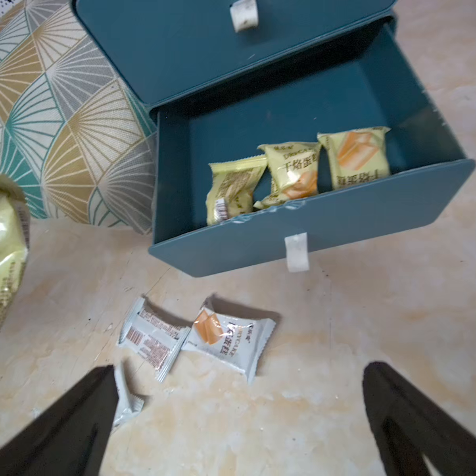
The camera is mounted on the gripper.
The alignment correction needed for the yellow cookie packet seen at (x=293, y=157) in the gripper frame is 4.3 cm right and 4.4 cm up.
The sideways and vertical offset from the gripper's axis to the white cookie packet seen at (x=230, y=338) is 0.7 cm left and 11.1 cm down.
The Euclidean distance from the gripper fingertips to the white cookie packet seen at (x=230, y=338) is 16.8 cm.
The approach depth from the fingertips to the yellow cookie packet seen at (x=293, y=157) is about 15.1 cm.
